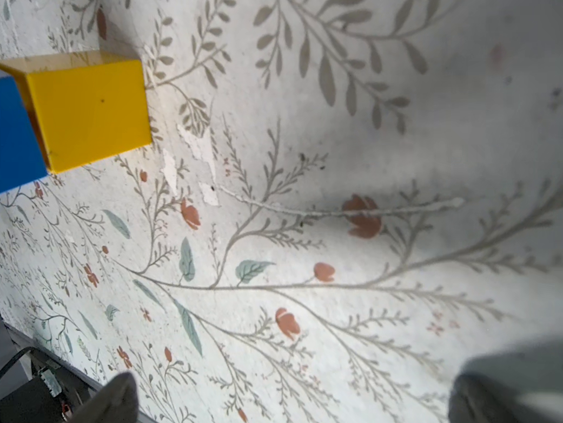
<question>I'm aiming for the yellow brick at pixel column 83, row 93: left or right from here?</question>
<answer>left</answer>
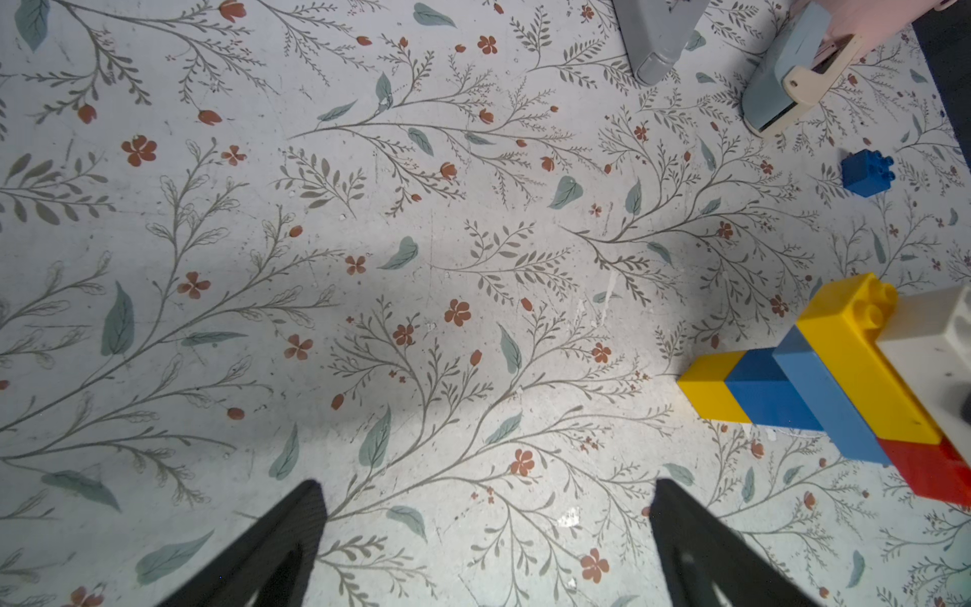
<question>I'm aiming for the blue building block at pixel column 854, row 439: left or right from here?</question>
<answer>right</answer>
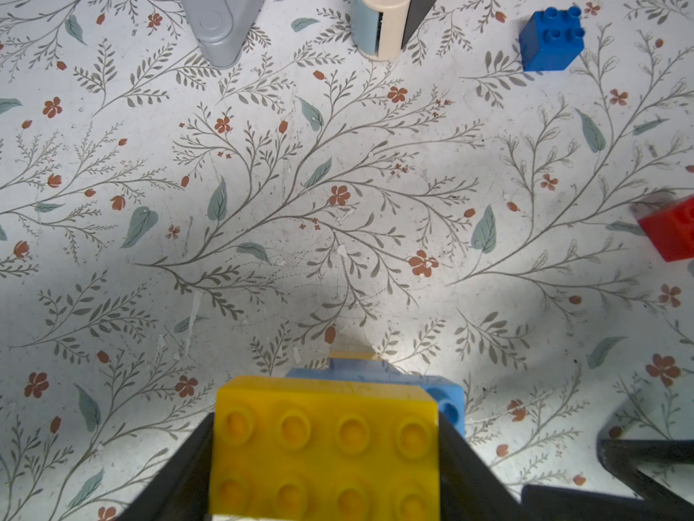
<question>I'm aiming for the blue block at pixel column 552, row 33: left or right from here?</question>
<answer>right</answer>
